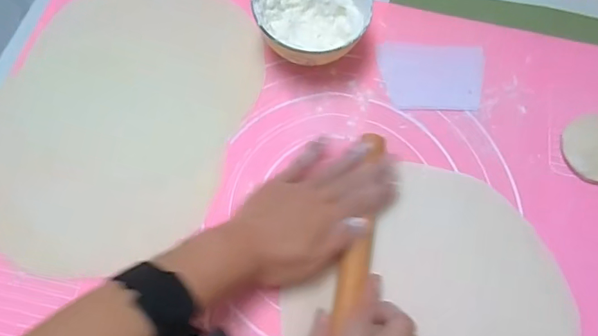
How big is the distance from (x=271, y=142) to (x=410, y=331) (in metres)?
0.214

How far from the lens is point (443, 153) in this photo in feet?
1.564

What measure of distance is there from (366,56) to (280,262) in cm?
25.3

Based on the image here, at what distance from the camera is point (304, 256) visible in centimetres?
38.2

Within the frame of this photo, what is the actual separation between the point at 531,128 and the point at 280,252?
0.977 ft

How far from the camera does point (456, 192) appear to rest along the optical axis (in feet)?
1.525

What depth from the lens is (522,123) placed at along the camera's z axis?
49.1cm

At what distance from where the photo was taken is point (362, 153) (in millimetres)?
436

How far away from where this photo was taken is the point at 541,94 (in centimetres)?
50.3

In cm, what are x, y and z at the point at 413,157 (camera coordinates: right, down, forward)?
(11.5, -1.1, 47.6)

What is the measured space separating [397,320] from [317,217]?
0.333ft

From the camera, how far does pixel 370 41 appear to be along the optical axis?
20.38 inches

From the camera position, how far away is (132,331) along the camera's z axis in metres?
0.298

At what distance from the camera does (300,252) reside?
38.0 centimetres

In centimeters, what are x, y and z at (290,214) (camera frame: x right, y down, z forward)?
(-0.6, 3.7, 39.3)

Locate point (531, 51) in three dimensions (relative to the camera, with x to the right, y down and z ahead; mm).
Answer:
(259, -130, 526)

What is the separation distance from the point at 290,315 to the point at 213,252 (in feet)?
0.365

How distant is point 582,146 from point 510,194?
0.090 metres
